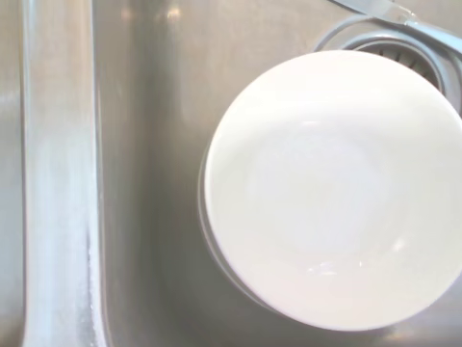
direction to move the divider seen at (59, 178) to reach the white bowl seen at (342, 187), left or right: right
versus the divider seen at (59, 178), the white bowl seen at (342, 187) in camera depth: farther
